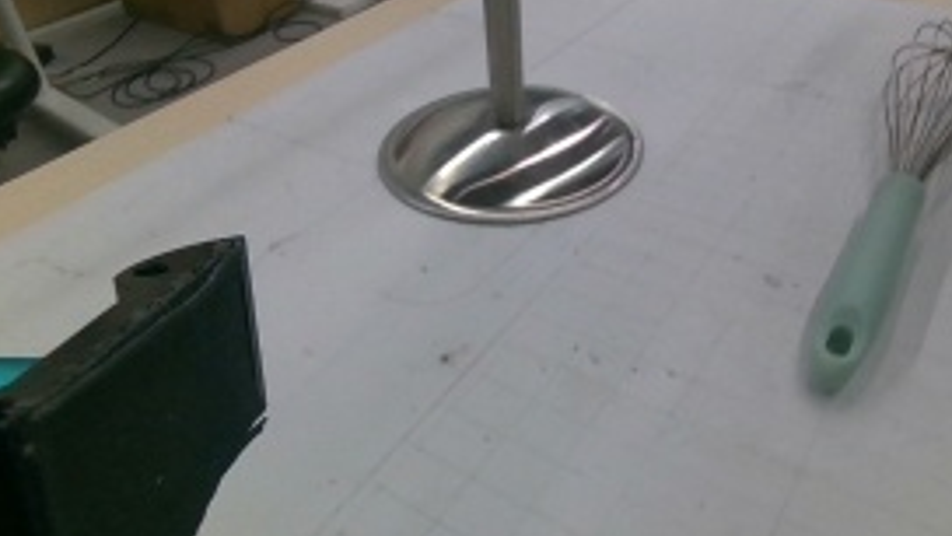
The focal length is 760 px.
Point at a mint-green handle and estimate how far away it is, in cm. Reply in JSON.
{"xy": [862, 278], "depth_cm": 30.2}
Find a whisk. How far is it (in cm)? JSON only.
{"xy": [946, 64], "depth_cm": 51.0}
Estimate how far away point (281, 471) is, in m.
0.26
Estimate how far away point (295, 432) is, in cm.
27.7
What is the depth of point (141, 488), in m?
0.07
